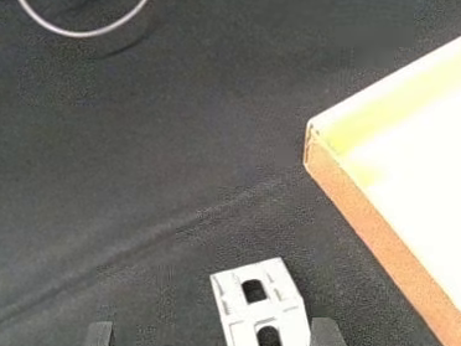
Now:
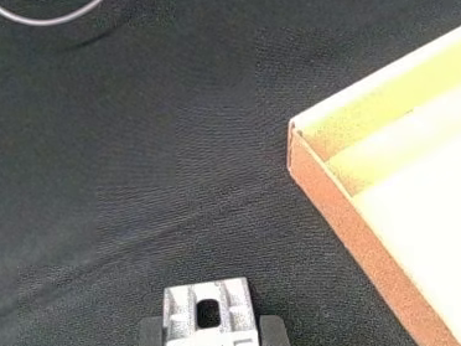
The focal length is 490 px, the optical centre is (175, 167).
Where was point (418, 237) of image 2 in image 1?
[420, 223]
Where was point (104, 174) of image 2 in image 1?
[138, 170]
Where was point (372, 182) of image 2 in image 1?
[380, 175]
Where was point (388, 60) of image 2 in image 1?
[392, 67]
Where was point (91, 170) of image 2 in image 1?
[126, 167]
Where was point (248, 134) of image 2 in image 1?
[267, 134]
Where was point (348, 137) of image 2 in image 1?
[358, 136]
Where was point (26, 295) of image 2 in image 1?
[72, 278]
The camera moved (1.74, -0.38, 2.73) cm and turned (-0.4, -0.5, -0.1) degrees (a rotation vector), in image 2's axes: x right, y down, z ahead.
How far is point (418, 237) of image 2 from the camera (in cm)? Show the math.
Match in image 1: (420, 223)
Lens distortion: small
Corrected for the turn = (420, 223) rotated by (0.4, 0.5, 0.1) degrees = (425, 220)
Disparity in y = 220 − 237 = -17 px
Pixels from centre = 220 − 167 = 53 px
Depth = (focal length × move down − pixels from centre × move ahead) ÷ disparity = (490 × (-0.38) − 53 × 2.73) ÷ (-17) = (-186.2 − 144.69) ÷ (-17) = -330.89 ÷ (-17) = 19.5 cm
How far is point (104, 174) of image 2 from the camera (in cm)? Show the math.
Match in image 1: (138, 170)
Lens distortion: small
Corrected for the turn = (138, 170) rotated by (0.4, 0.5, 0.1) degrees = (142, 167)
Disparity in x = 142 − 104 = 38 px
Pixels from centre = 142 − 175 = -33 px
Depth = (focal length × move right − pixels from centre × move ahead) ÷ disparity = (490 × 1.74 − (-33) × 2.73) ÷ 38 = (852.6 − (-90.09)) ÷ 38 = 942.69 ÷ 38 = 24.8 cm
